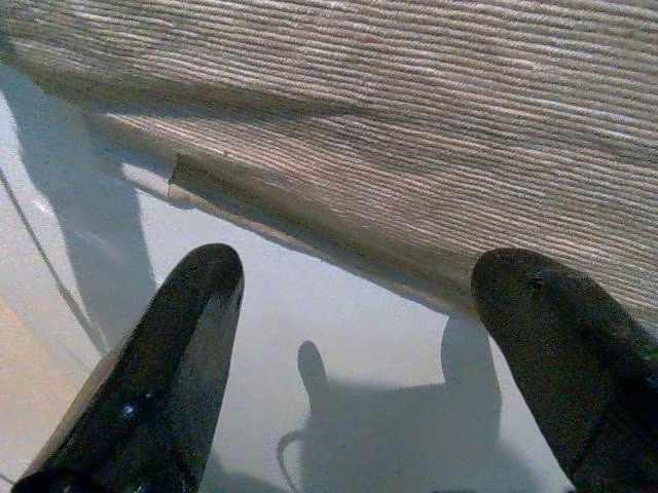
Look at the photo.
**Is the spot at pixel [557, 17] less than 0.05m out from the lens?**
nope

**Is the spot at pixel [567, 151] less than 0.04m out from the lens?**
nope

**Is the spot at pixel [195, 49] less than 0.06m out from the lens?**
nope

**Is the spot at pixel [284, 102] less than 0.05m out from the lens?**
nope

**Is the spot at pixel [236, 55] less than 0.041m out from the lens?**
nope

